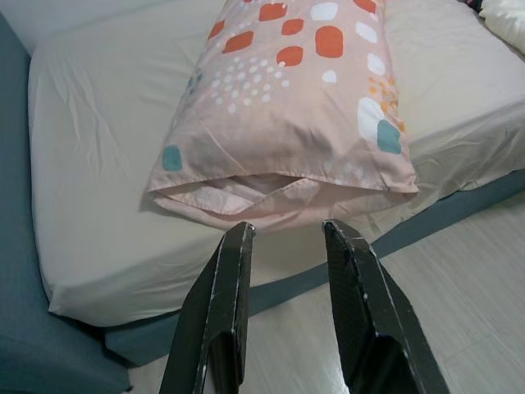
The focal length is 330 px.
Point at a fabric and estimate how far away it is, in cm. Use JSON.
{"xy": [285, 139], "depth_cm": 49.0}
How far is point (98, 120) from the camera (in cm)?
73.3
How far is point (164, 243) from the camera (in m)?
0.54
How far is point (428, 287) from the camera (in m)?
0.91
